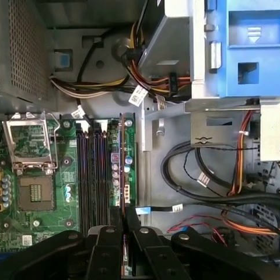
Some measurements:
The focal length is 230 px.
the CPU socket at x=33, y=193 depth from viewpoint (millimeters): 271
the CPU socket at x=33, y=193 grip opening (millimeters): 41
